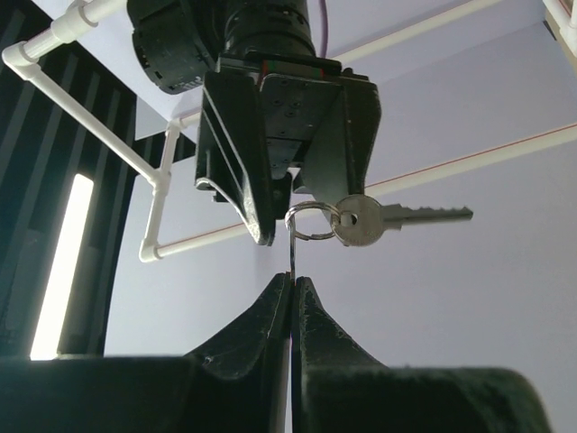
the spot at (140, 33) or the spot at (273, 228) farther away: the spot at (140, 33)
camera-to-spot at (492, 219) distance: 727 mm
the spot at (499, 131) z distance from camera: 784 mm
